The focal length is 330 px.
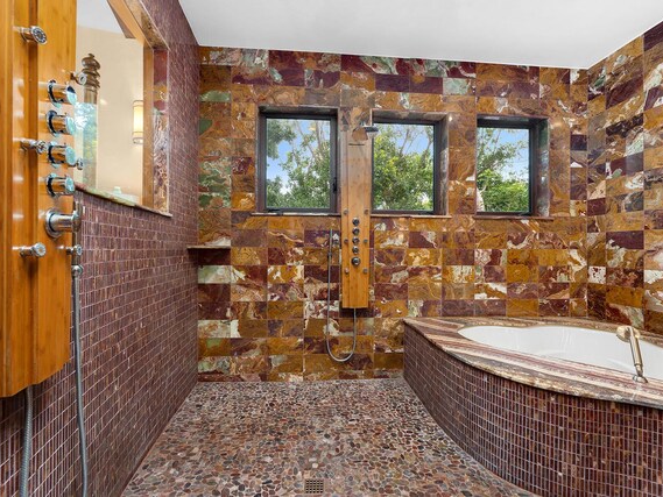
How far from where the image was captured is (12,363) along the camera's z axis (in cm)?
71

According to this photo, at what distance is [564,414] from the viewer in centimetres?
131

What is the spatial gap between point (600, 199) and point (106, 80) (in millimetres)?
3350

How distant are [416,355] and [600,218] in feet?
5.91

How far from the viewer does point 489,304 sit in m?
2.58

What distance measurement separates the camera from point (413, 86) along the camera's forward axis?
2516 mm

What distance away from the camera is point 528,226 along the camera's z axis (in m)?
2.59

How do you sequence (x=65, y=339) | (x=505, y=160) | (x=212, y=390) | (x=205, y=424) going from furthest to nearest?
(x=505, y=160), (x=212, y=390), (x=205, y=424), (x=65, y=339)

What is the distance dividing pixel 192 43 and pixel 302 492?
2.69 m

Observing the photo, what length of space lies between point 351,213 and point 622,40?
7.33 feet

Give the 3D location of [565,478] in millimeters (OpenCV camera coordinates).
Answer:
(933, 918, 1304)

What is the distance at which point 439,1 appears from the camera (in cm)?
195

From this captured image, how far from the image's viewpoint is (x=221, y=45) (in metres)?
2.40

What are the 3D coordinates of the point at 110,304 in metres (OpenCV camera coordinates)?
(-0.85, 0.21, 1.27)

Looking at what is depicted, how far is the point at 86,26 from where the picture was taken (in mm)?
1561

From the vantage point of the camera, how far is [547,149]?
8.60ft

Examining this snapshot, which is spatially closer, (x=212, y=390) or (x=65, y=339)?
(x=65, y=339)

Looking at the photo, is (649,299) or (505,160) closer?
(649,299)

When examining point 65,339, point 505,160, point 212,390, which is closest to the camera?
point 65,339

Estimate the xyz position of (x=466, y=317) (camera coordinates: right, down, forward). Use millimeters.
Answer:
(1046, 531, 2539)

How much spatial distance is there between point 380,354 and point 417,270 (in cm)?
70

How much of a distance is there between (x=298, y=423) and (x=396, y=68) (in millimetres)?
2535

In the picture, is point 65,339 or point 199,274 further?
point 199,274
